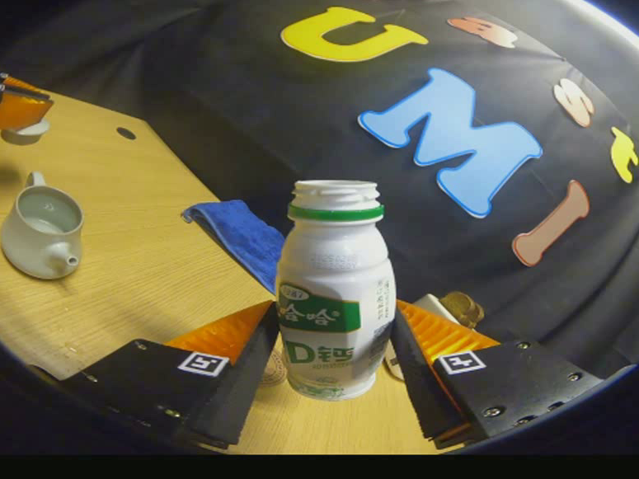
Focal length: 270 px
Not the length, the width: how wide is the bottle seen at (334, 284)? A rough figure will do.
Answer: 6 centimeters
